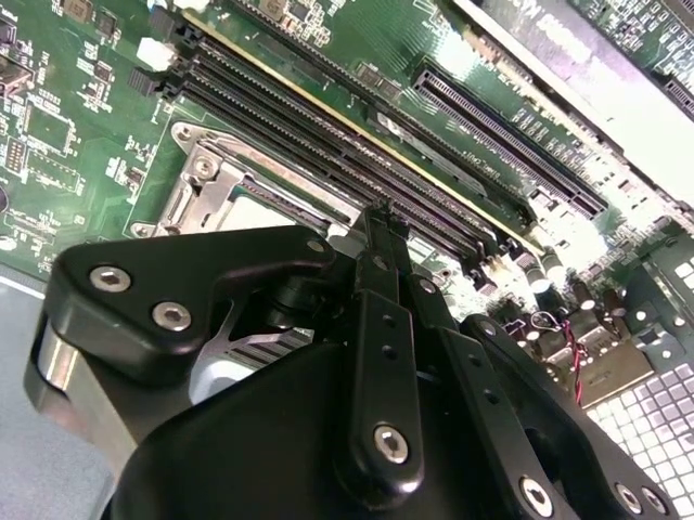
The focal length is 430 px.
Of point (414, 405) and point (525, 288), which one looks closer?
point (414, 405)

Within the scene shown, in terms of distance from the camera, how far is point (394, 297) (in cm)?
10.8

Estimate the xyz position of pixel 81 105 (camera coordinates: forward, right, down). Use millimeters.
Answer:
(158, -98, -57)

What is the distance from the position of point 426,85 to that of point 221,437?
0.120m

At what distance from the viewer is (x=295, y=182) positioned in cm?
17.2

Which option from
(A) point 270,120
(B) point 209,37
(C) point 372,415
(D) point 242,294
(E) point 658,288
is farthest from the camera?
(E) point 658,288

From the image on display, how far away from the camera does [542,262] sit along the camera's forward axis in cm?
19.0

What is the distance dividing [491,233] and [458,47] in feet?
0.255

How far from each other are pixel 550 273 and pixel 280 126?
0.129 metres

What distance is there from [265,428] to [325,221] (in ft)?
0.401

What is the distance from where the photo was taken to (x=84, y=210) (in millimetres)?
188

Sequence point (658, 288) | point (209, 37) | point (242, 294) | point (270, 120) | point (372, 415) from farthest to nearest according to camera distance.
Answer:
point (658, 288) → point (270, 120) → point (209, 37) → point (242, 294) → point (372, 415)

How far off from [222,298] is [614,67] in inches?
3.37

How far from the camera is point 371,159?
0.533ft

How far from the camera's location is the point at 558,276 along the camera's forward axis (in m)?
0.186

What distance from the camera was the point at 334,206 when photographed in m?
0.178

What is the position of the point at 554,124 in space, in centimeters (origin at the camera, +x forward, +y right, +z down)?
(15.3, 7.5, -4.8)

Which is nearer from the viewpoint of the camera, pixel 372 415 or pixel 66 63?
pixel 372 415

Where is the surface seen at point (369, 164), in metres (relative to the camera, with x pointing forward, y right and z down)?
(0.161, 0.009, -0.035)

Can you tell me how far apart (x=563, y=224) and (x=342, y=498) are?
6.19 inches

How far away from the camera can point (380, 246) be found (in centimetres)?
13.2

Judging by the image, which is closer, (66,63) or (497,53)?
(497,53)

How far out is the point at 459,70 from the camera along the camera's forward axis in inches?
5.63
